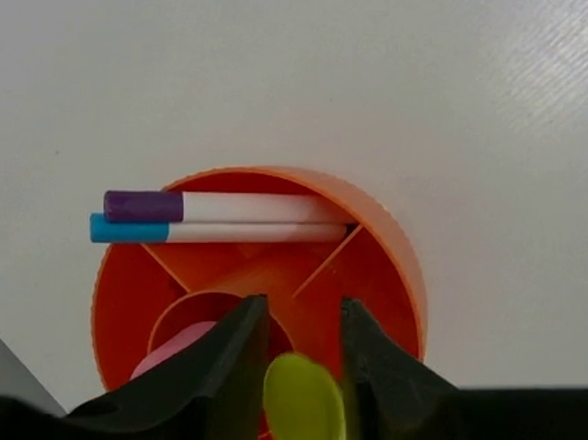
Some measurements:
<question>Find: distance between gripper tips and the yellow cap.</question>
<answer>2.7cm.</answer>
